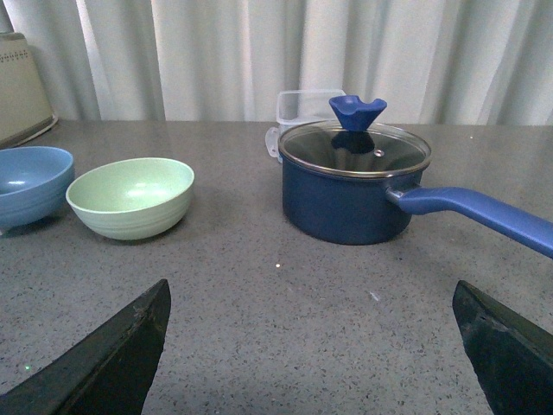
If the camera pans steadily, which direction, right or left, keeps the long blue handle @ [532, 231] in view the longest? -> right
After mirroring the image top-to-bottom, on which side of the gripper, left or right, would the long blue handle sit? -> right
